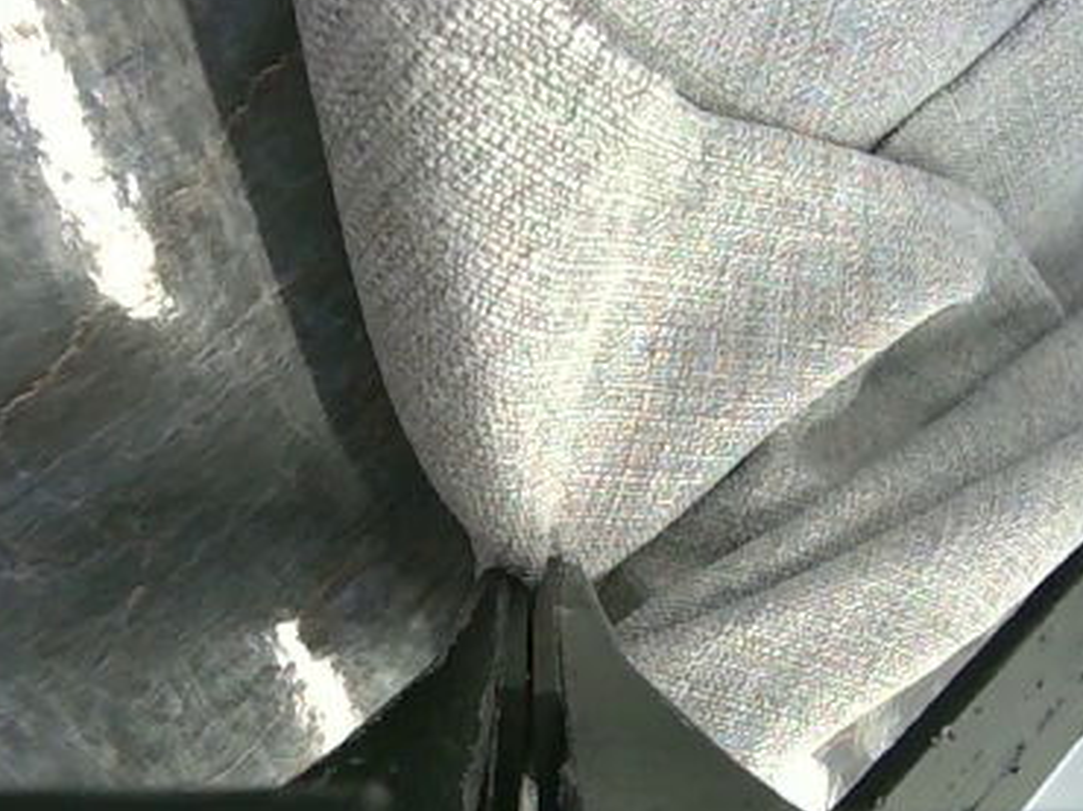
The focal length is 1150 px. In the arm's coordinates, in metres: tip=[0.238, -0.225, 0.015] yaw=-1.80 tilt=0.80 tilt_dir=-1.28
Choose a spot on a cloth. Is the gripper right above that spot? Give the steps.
Cloth: pixel (785, 95)
Going straight down, the gripper lands at: (485, 560)
Gap right in the picture: about 0.046 m
Gap up in the picture: about 0.056 m
Picture right, in the arm's axes = (cos(yaw), sin(yaw)) = (cos(-1.80), sin(-1.80)) = (-0.227, -0.974)
Picture up, in the arm's axes = (-sin(yaw), cos(yaw)) = (0.974, -0.227)
Move = gap right * picture right + gap up * picture up = 0.046 * (-0.227, -0.974) + 0.056 * (0.974, -0.227) = (0.044, -0.058) m
Goal = tip + move = (0.238, -0.225) + (0.044, -0.058) = (0.282, -0.283) m
Distance to move = sqrt(0.044^2 + (-0.058)^2) = 0.073 m
Lined up (within 0.02 m)? 0.073 >= 0.02, so no
